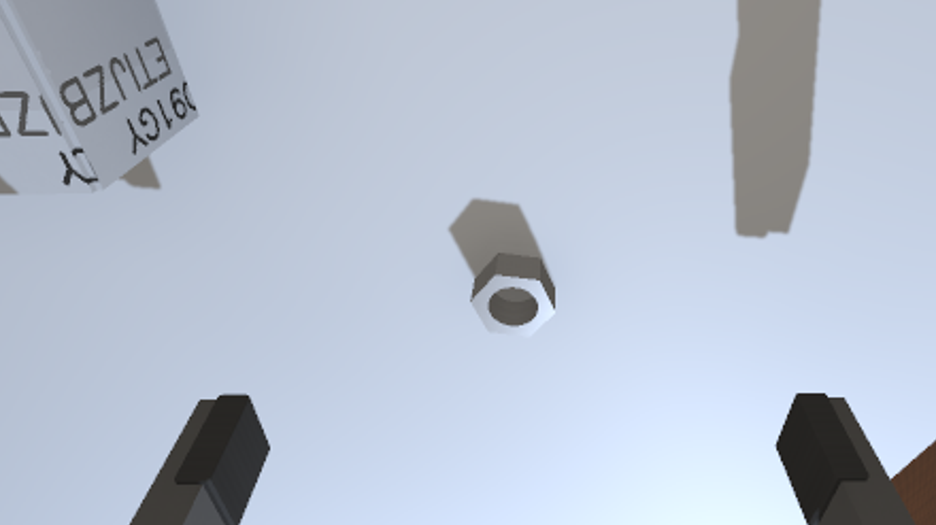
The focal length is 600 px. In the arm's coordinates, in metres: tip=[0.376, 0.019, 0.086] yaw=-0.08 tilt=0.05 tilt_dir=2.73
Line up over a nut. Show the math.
Nut: pixel (513, 311)
Spot straight below the gripper: (529, 332)
Gap right in the image: about -0.004 m
Gap up in the image: about 0.010 m
Image right, in the arm's axes = (cos(yaw), sin(yaw)) = (cos(-0.08), sin(-0.08)) = (0.997, -0.080)
Image up, in the arm's axes = (-sin(yaw), cos(yaw)) = (0.080, 0.997)
Move = gap right * image right + gap up * image up = -0.004 * (0.997, -0.080) + 0.010 * (0.080, 0.997) = (-0.003, 0.010) m
New position = tip + move = (0.376, 0.019) + (-0.003, 0.010) = (0.373, 0.029) m
Length of the move = sqrt((-0.003)^2 + 0.010^2) = 0.010 m
Already lined up (within 0.02 m)? 0.010 < 0.02, so yes
